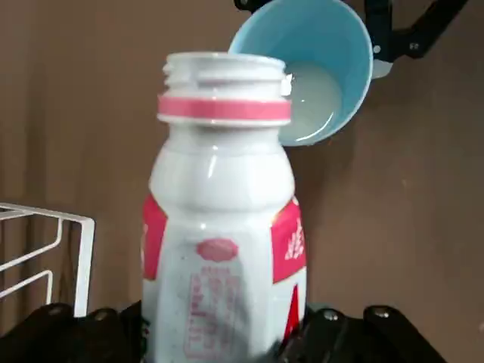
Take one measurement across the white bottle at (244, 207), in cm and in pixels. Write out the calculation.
Real size ≈ 4.5 cm
Opposite edges: (145, 207), (299, 207)
Size in the image = 299 - 145 = 154 px
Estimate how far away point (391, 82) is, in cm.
21.6
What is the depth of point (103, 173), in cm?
26.6
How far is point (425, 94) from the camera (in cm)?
21.3
